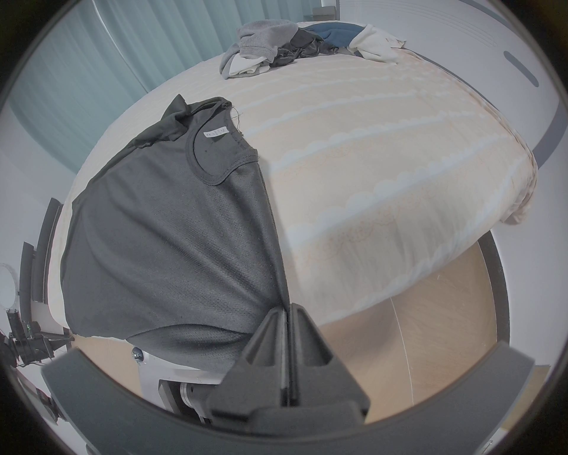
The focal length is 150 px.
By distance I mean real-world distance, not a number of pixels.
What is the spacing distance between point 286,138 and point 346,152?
6.8 centimetres

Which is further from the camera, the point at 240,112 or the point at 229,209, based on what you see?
the point at 240,112

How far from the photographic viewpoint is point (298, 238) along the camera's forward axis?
117 mm

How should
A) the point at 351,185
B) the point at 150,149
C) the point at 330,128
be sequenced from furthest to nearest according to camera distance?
1. the point at 150,149
2. the point at 330,128
3. the point at 351,185

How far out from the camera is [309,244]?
0.375ft

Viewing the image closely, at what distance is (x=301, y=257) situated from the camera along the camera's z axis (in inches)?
4.42

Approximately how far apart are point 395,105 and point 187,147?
31.3cm

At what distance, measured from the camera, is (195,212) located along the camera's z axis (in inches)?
4.94

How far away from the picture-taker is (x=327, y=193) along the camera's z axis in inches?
4.97

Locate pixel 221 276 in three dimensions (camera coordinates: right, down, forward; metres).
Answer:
(-0.044, 0.034, 0.101)

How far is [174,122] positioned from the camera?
7.56 inches

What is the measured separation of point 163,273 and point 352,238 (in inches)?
6.27

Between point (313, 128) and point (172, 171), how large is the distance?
0.575 feet

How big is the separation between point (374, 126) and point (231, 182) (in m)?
0.181

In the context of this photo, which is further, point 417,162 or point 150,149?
point 150,149

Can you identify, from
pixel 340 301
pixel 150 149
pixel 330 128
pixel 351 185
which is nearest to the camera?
pixel 340 301

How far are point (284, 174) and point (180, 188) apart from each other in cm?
10.9

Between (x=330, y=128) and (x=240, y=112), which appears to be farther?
(x=240, y=112)

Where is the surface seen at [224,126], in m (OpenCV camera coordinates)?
(-0.078, -0.134, 0.173)

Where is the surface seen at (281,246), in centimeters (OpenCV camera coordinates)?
(-0.2, 1.5, 11.7)

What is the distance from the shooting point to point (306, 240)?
0.380ft

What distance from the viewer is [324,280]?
0.348 ft

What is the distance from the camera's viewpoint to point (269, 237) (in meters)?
0.104
